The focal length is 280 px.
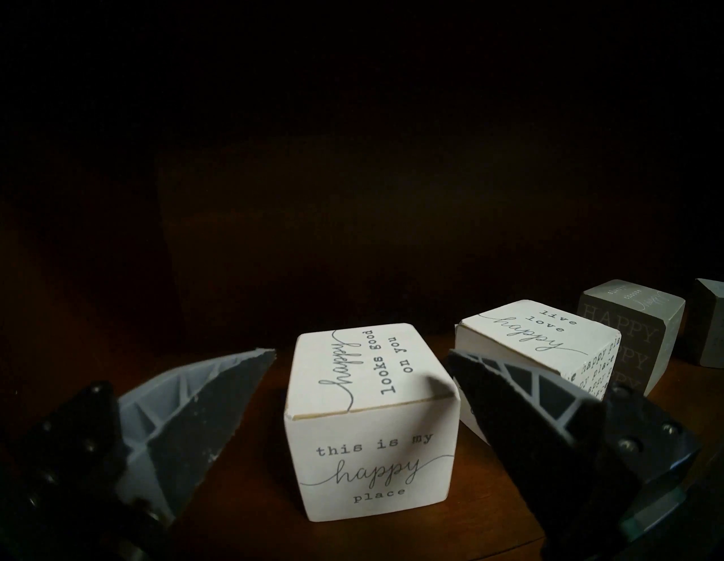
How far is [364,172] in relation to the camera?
0.318 m

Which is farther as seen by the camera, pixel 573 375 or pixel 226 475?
pixel 226 475

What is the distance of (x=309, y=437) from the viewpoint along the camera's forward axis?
0.111 meters

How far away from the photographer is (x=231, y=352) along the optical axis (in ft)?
1.021

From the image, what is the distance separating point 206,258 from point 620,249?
0.599 meters

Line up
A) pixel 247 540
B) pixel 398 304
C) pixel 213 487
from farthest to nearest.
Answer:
pixel 398 304 → pixel 213 487 → pixel 247 540

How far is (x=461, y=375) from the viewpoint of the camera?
10.3 centimetres

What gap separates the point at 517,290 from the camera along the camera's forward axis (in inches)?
14.55

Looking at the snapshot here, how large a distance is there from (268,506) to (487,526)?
0.117 m

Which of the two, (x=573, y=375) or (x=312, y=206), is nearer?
(x=573, y=375)

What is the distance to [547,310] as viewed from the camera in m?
0.182

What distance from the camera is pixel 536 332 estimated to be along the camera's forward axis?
0.512 ft

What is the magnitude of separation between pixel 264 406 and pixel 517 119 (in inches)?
16.65

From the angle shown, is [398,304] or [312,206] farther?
[398,304]

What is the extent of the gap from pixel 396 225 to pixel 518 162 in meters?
0.176

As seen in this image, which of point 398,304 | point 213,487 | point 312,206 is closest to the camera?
point 213,487

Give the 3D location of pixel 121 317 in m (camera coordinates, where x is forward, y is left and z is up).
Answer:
(0.236, 0.232, -0.037)

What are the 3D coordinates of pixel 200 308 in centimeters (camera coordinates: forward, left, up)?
(34.4, 20.8, -3.9)

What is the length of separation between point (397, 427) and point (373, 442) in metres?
0.013

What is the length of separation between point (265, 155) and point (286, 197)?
53 mm

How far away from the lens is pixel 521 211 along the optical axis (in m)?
0.342

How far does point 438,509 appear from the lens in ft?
0.422

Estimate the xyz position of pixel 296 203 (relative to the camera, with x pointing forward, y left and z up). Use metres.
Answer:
(0.321, 0.074, 0.090)
